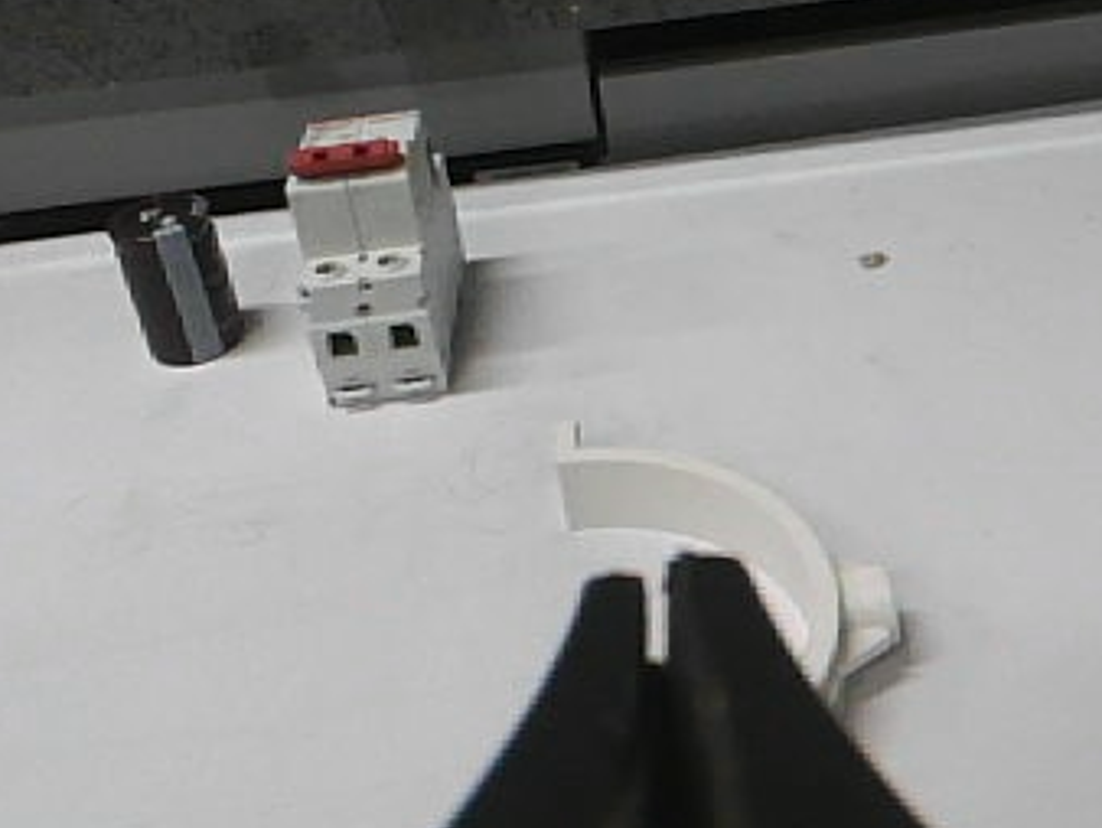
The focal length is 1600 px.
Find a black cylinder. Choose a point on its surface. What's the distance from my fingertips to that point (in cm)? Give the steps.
Where the fingertips would meet: pixel (692, 693), depth ≈ 11.7 cm
Black cylinder: pixel (164, 239), depth ≈ 47.3 cm
Forward = object depth - fingertip depth = 47.3 - 11.7 = 35.6 cm
Right of the fingertips ≈ -14.6 cm
Down from the fingertips ≈ -3.6 cm
Straight-line distance = √(forward² + right² + down²) = √(35.6² + (-14.6)² + (-3.6)²) = 38.6 cm
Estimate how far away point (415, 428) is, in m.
0.450
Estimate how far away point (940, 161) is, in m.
0.547
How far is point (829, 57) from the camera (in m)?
0.560
